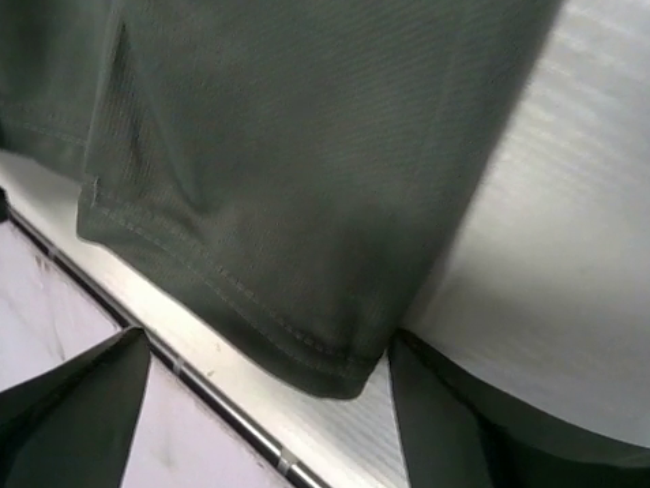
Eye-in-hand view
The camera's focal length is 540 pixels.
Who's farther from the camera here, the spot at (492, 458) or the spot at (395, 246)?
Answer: The spot at (395, 246)
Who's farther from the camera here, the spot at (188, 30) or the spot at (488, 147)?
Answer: The spot at (188, 30)
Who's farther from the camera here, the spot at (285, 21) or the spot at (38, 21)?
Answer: The spot at (38, 21)
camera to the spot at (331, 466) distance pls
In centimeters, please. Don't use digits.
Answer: Nineteen centimetres
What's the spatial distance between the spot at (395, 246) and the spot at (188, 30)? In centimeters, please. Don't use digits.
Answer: Seven centimetres
